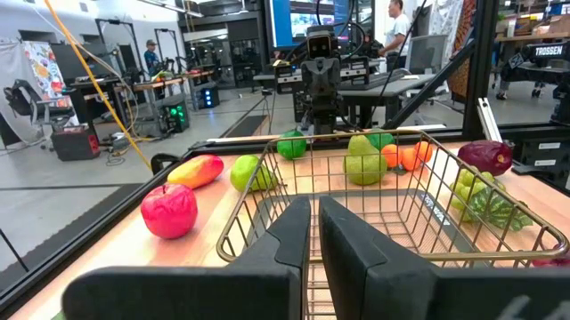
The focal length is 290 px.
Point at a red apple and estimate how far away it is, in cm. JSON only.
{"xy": [169, 207], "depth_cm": 39.7}
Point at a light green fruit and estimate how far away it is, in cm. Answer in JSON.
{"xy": [365, 164], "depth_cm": 51.4}
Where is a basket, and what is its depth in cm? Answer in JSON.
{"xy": [403, 204], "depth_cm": 45.2}
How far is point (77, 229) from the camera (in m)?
2.09
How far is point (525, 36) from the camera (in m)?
4.05
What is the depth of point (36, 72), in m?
4.20
